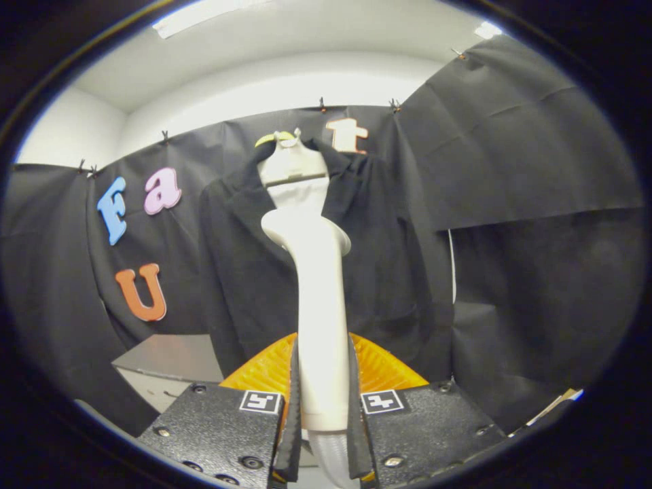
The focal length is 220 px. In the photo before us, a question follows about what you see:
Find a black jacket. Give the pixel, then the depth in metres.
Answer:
(246, 272), 0.355 metres

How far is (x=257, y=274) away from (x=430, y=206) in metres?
0.823

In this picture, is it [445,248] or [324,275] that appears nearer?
[324,275]

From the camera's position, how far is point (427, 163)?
2.736 ft

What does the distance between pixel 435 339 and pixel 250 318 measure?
92.0cm

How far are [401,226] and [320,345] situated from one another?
1.158 ft

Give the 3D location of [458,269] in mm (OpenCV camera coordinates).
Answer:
(619, 134, 879)

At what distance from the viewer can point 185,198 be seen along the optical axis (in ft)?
2.508

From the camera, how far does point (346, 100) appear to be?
92.2 cm

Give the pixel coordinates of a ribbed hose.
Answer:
(331, 462)

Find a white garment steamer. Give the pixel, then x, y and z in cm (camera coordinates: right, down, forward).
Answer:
(320,305), at (-0.3, 4.0, 12.0)

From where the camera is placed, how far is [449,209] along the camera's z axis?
76.3cm

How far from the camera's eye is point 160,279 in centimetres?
74.7

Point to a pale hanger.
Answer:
(291,163)

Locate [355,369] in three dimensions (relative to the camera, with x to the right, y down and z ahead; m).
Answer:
(0.014, 0.067, 0.086)

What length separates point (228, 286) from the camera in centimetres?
35.4

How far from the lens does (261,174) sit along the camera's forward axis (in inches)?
15.81

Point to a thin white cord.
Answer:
(452, 265)

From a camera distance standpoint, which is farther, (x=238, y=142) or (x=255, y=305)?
(x=238, y=142)

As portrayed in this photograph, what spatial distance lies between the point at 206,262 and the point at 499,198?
2.635 feet

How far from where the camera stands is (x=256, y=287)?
35.3 cm
